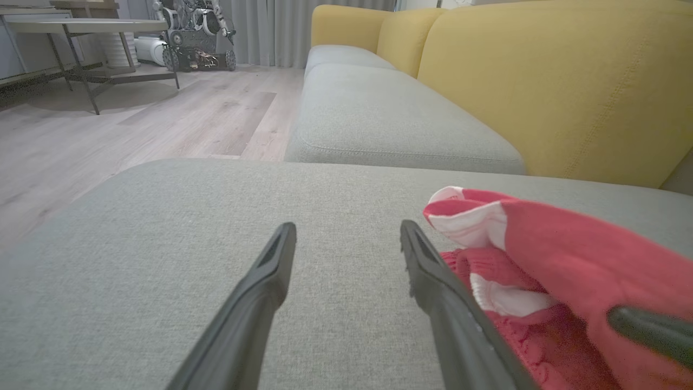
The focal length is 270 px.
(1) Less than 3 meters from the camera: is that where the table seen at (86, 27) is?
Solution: yes
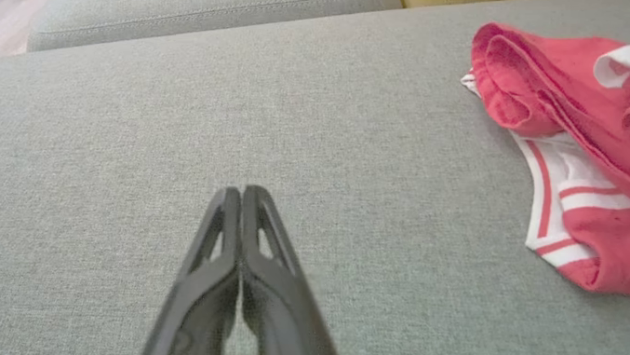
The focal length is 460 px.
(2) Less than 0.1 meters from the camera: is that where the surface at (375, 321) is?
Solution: no
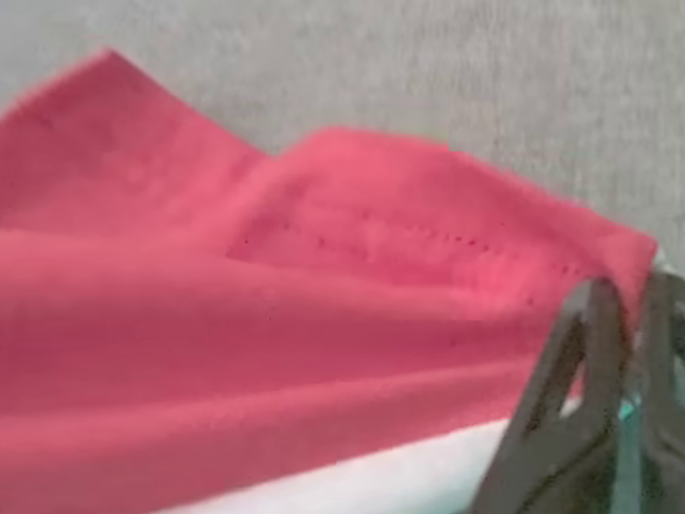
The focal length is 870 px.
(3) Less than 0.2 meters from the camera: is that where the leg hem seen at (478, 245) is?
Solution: yes
